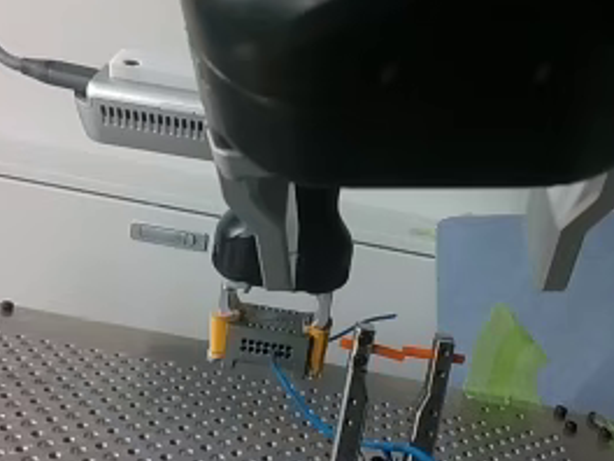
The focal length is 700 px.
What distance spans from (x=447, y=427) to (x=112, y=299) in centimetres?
71.8

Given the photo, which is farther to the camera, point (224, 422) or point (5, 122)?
point (5, 122)

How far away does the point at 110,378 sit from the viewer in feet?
1.769

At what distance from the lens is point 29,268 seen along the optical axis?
1129 mm

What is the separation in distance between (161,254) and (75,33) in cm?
36.1

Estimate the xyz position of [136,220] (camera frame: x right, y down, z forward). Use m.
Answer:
(-0.260, -0.016, 1.105)

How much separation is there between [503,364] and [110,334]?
13.97 inches

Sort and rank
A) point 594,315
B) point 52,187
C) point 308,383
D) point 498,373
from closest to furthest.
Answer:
point 308,383 < point 498,373 < point 594,315 < point 52,187

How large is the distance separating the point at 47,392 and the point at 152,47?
2.413ft

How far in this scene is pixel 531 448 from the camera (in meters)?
0.535

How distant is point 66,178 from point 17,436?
2.369 feet

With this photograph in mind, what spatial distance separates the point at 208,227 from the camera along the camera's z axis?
43.32 inches

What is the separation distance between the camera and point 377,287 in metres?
1.088

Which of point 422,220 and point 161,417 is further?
point 422,220

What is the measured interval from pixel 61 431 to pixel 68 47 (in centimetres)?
81.0

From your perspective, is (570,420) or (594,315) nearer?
(570,420)

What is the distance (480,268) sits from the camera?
3.258 ft

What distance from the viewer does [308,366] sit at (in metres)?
0.415

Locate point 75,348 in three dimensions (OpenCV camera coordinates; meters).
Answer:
(-0.186, 0.095, 0.585)

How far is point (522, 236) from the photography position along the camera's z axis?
1.034 meters

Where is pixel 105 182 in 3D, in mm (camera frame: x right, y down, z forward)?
(-306, -72, 1109)

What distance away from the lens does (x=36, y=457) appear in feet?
1.380

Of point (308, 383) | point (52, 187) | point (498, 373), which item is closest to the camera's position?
point (308, 383)
